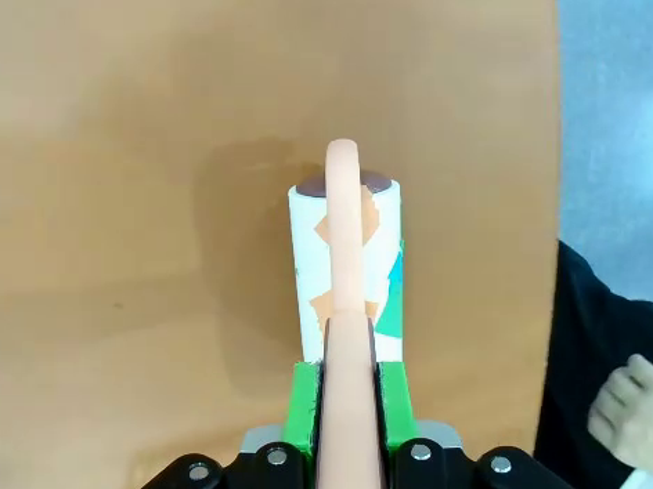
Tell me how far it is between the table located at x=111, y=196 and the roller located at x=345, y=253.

approx 12.7 cm

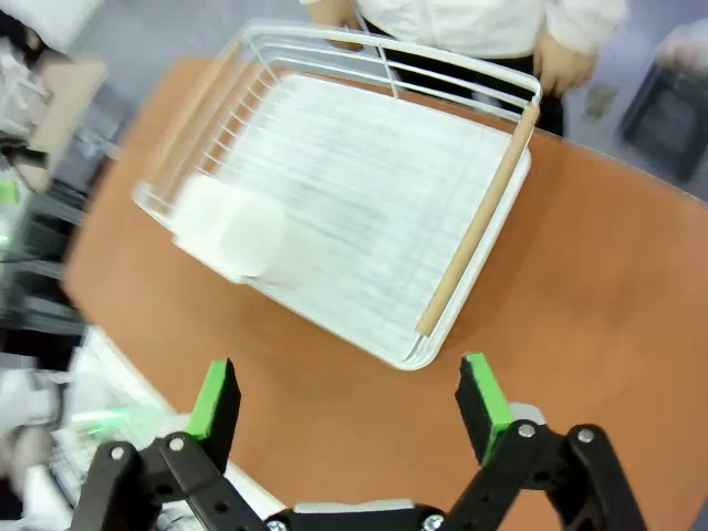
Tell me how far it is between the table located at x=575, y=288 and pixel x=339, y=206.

approx 32.3 cm

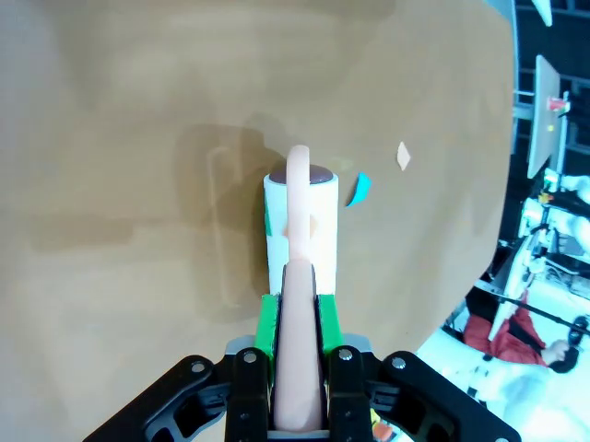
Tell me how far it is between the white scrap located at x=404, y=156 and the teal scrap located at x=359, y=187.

approx 7.9 cm

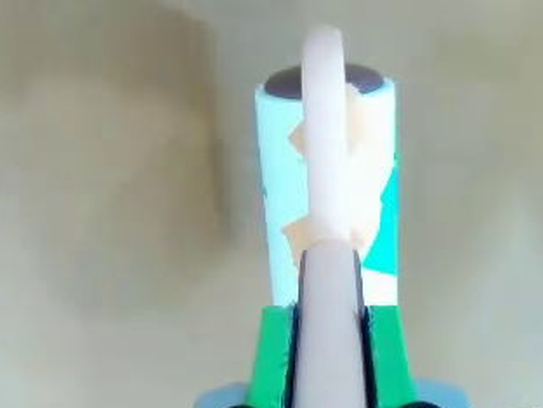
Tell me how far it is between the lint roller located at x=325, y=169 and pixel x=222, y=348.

approx 16.6 cm

